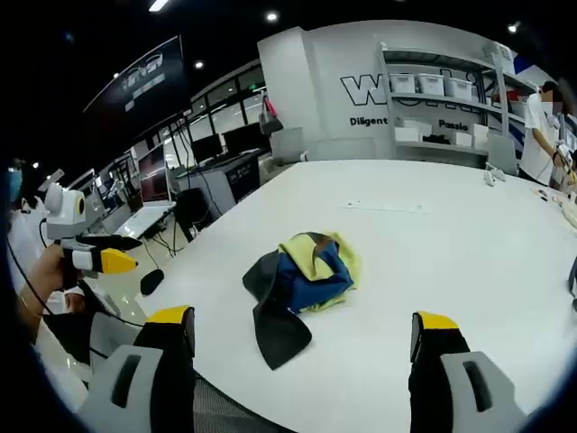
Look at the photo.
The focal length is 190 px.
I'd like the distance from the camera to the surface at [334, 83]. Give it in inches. ~82.0 inches
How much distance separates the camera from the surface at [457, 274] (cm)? ~27.5 centimeters
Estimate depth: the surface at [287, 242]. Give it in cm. ~35.3 centimeters
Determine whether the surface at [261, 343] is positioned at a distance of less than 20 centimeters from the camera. No
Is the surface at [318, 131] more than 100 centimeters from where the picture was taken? Yes
